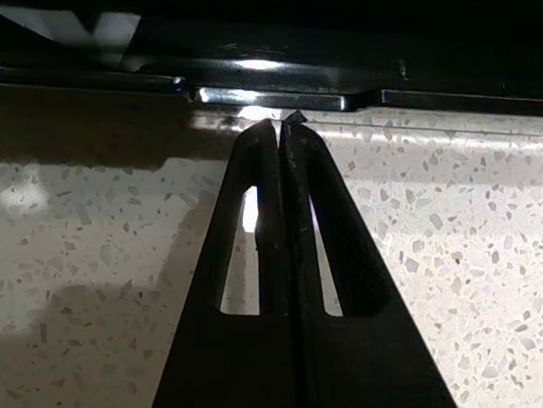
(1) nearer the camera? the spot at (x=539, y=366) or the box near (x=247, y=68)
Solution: The box near (x=247, y=68), by the look of it.
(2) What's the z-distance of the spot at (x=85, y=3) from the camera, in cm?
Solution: Maybe 15.1 centimetres.
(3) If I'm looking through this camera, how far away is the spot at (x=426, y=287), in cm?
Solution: Around 19.6 centimetres.
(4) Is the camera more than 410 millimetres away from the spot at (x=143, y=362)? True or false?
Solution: False.
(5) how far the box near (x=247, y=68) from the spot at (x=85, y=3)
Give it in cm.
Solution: 5.1 centimetres or so.
